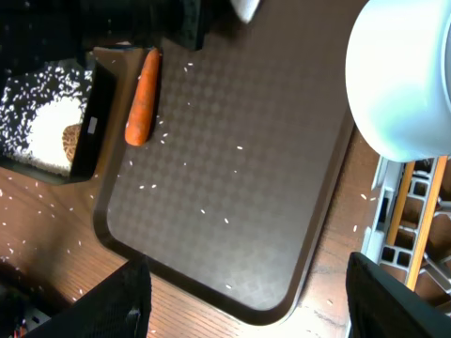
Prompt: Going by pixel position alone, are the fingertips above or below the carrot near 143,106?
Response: Below.

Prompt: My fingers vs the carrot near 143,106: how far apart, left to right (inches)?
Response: 5.6 inches left.

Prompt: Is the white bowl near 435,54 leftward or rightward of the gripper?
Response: Right.

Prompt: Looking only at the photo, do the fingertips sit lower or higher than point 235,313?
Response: Higher.

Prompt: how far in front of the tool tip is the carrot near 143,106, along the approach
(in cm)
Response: Approx. 32.1 centimetres.

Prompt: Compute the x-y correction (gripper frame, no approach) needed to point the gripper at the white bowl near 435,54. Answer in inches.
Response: 3.7 inches right, then 2.3 inches up.

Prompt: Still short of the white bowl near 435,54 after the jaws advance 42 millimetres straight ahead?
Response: Yes.

